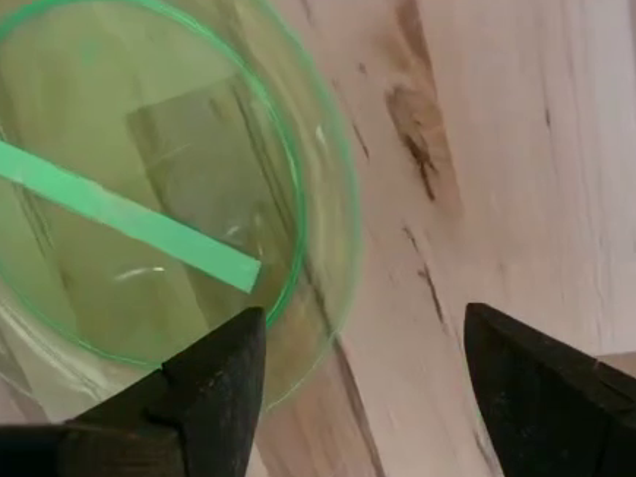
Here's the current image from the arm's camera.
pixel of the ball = Not in frame.
range the surface at (285,291) to the surface at (569,66) (centimeters) = 9.8
the green plate at (108,201) distance from lens (centimeters) = 15.3
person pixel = Not in the image.
